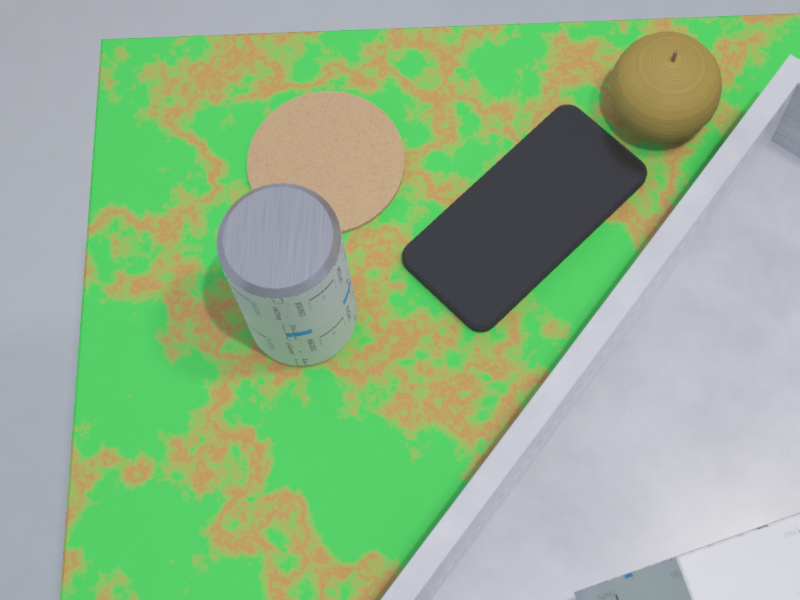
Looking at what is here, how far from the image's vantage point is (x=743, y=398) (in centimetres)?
77.1

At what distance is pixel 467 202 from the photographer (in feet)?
2.68

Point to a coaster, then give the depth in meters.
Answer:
(331, 154), 0.837 meters

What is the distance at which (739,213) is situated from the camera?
0.81 m

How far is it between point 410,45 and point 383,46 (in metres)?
0.02

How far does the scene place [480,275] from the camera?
0.80 m

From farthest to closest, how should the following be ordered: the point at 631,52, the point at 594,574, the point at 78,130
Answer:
1. the point at 78,130
2. the point at 631,52
3. the point at 594,574

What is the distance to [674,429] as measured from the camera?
766 mm

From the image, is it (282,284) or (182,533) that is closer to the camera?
(282,284)

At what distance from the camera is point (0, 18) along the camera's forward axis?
1999 mm

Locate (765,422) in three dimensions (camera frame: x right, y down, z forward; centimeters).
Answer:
(21.2, 7.1, 76.5)

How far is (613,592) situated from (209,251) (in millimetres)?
353

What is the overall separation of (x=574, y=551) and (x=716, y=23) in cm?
36.1

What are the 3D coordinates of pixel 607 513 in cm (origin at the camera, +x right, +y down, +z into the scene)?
(11.8, 12.1, 75.0)

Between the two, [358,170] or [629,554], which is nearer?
[629,554]

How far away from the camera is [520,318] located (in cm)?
79.7

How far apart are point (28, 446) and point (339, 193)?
3.511ft

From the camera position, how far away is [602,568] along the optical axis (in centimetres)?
74.0
